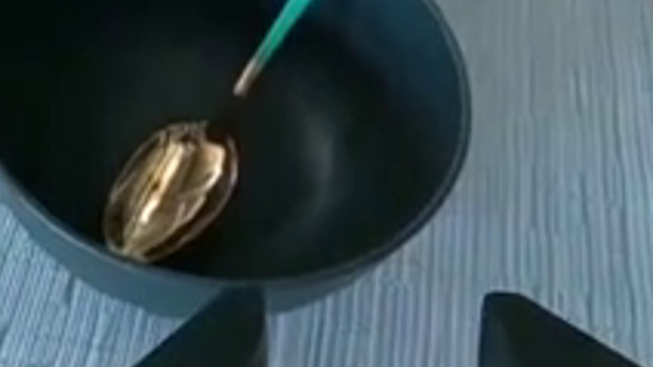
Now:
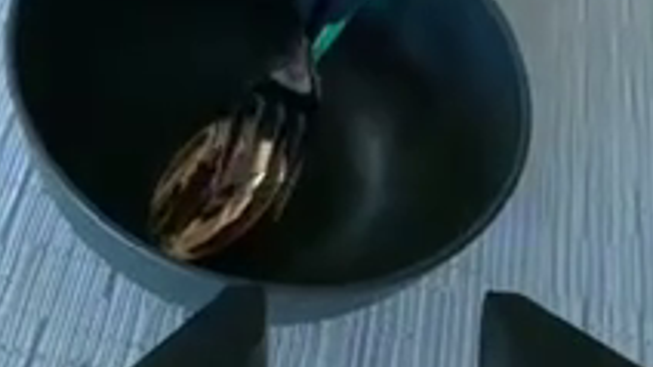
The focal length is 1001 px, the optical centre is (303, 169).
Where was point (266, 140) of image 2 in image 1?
[217, 143]
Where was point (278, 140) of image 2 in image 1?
[229, 143]
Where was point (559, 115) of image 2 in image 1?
[503, 108]
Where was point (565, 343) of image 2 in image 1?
on the gripper
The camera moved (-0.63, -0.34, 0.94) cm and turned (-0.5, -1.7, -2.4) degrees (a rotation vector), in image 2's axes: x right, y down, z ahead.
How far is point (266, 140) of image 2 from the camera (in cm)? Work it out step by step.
Same point in image 1: (217, 143)
Lens distortion: small
Without the rotation = (217, 143) rotated by (0.5, 1.7, 2.4) degrees = (248, 131)
Parallax in x = 248 - 266 = -18 px
Pixels from centre = 248 - 303 = -55 px
Depth = (focal length · move right - pixels from centre · move ahead) / parallax = (1001 · (-0.63) - (-55) · 0.94) / (-18) = (-630.63 - (-51.7)) / (-18) = -578.93 / (-18) = 32.2 cm
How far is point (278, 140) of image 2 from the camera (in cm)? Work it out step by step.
Same point in image 1: (229, 143)
Lens distortion: small
Without the rotation = (229, 143) rotated by (0.5, 1.7, 2.4) degrees = (260, 132)
Parallax in x = 260 - 278 = -18 px
Pixels from centre = 260 - 303 = -43 px
Depth = (focal length · move right - pixels from centre · move ahead) / parallax = (1001 · (-0.63) - (-43) · 0.94) / (-18) = (-630.63 - (-40.42)) / (-18) = -590.21 / (-18) = 32.8 cm
